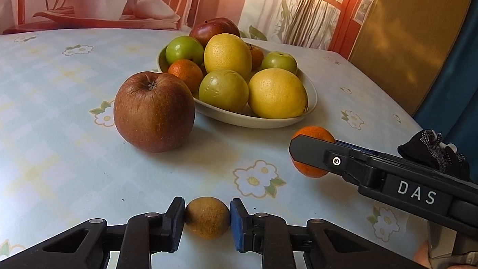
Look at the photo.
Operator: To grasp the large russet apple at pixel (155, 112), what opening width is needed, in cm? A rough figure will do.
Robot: 6 cm
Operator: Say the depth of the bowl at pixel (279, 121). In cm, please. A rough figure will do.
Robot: 23 cm
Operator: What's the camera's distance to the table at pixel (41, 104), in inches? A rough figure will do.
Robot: 9 in
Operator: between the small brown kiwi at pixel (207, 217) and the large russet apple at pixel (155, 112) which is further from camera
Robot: The large russet apple
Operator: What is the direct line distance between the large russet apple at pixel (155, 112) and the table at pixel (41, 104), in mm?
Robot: 144 mm
